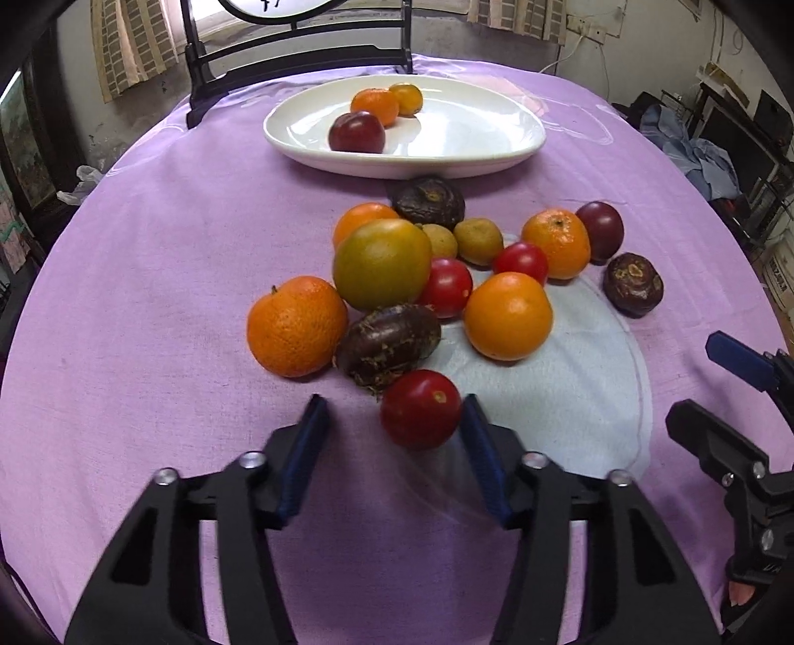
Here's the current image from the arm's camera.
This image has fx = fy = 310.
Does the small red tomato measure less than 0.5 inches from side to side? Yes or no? no
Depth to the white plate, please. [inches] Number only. 6.4
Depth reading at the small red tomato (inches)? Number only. 3.8
